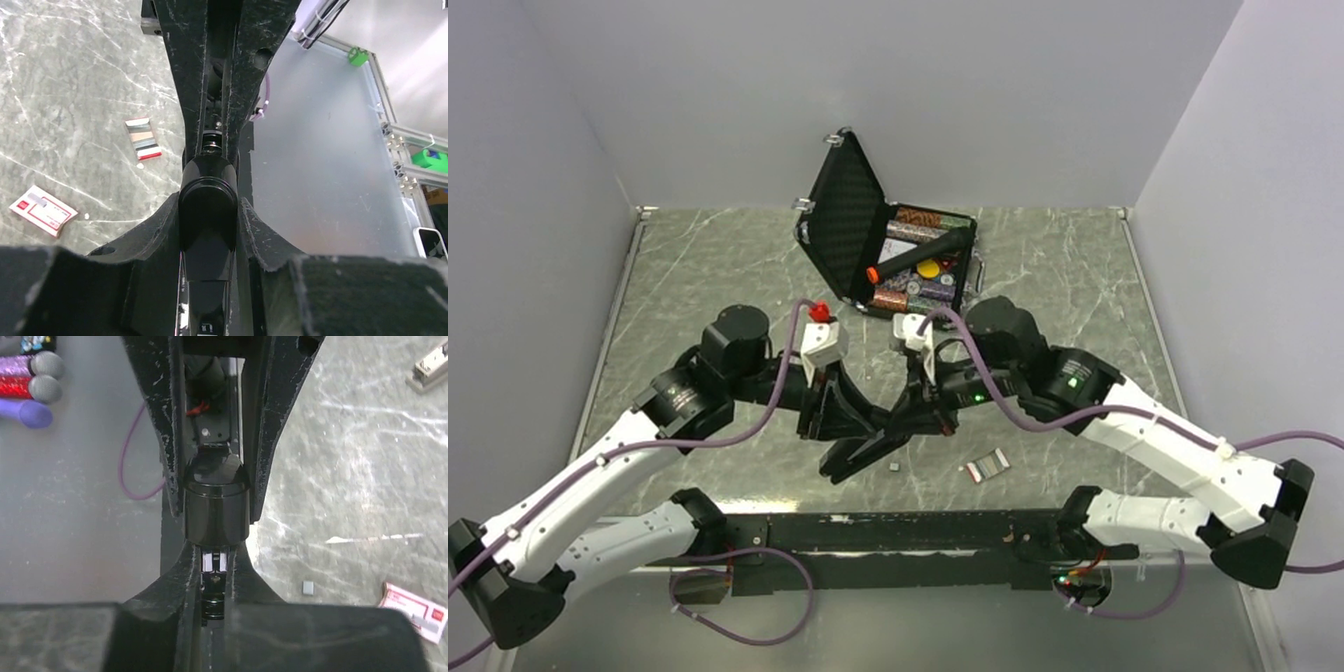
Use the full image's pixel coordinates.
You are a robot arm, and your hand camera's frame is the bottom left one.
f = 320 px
Question: How much is the distance from the pale strip near [444, 361] to the black cap near [217, 505]?
1. 0.650 m
2. 0.405 m
Answer: 2

Question: Judge whether the black cap near [217, 505] lies more than 0.058 m away from the camera.
1. No
2. Yes
Answer: 2

Question: I need to know: is the tiny grey fragment near [308, 588] nearer the camera than pixel [234, 518] is?
1. Yes
2. No
Answer: 2

Question: Distance between pixel [263, 446] and the tiny grey fragment near [308, 588] please
1. 0.296 m
2. 0.185 m
3. 0.072 m
4. 0.116 m
Answer: 1

Question: Identify whichever of the pale strip near [444, 361] and pixel [120, 563] lies farther from the camera.
1. the pale strip near [444, 361]
2. pixel [120, 563]
Answer: 2

Question: How far into the scene is pixel [351, 347], counting from the camera?
1. 0.055 m
2. 0.452 m
3. 0.111 m
4. 0.225 m
Answer: 2

Question: Pixel [263, 446] vs pixel [129, 512]: is the first one farther from the camera?
1. Yes
2. No
Answer: 2

Question: Where along the depth axis is pixel [162, 448], counting from the camera?
1. 0.120 m
2. 0.174 m
Answer: 1

